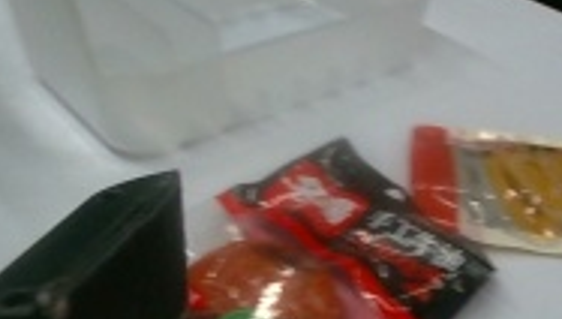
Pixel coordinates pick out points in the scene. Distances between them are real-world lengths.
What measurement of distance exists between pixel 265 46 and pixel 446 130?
0.11 metres

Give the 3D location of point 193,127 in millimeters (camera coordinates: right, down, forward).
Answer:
(-44, -16, 351)

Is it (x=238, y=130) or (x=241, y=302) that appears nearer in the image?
(x=241, y=302)

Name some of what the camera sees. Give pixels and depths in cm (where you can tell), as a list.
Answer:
- red-and-black packet (398, 242): 26.7 cm
- clear plastic container (208, 1)

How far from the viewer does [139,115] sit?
1.084ft

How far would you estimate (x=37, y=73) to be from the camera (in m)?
0.40

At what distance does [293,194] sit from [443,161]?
0.08 metres

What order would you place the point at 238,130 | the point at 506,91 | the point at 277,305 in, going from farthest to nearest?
the point at 506,91, the point at 238,130, the point at 277,305

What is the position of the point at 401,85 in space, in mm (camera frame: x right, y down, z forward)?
(78, -47, 416)

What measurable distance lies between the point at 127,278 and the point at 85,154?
281 mm

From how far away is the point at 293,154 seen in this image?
1.142ft

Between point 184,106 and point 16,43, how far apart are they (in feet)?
0.55

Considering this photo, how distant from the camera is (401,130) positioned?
37.0 centimetres

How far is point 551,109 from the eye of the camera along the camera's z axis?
39.7cm

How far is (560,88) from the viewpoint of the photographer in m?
0.42

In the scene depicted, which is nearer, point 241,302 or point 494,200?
point 241,302

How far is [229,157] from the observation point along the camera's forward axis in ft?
1.14

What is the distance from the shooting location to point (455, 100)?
0.40 metres
